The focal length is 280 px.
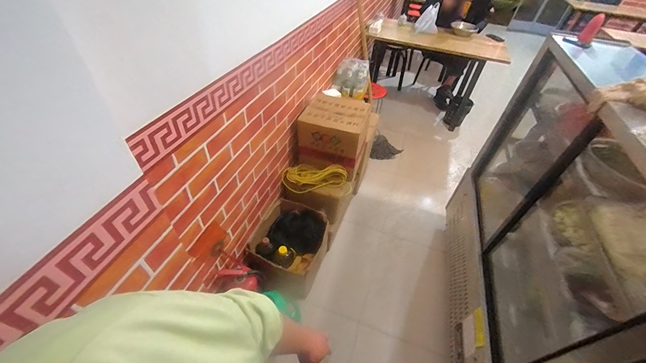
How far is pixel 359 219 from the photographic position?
5.994 feet

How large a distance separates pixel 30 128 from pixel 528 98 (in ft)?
5.053

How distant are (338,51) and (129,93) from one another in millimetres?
1507

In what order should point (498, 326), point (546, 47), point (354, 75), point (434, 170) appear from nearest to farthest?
point (546, 47) < point (498, 326) < point (354, 75) < point (434, 170)

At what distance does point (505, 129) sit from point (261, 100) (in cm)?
113.4

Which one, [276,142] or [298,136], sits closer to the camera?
[276,142]

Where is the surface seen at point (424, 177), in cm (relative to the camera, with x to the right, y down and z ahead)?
(77.3, -3.4, 211.8)

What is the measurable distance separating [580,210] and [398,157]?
1.425m

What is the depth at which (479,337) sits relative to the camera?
1.221 metres

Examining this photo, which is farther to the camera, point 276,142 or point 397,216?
point 397,216

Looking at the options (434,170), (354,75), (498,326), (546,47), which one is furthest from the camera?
(434,170)

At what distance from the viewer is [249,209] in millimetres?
1208

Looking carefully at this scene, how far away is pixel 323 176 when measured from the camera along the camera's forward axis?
1.471m

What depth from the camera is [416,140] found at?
2550 mm

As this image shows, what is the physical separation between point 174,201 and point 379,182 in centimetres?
156.9

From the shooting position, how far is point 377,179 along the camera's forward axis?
6.861 feet

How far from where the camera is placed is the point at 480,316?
128.8 cm

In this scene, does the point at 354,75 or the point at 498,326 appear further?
the point at 354,75

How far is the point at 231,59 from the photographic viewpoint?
798 mm

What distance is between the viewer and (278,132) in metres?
1.266

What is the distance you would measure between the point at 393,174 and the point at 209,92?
164.1 centimetres

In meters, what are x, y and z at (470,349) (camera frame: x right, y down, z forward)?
(0.646, 0.734, 1.209)

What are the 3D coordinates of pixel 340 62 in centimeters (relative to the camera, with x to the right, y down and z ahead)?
(12.1, -79.9, 186.3)
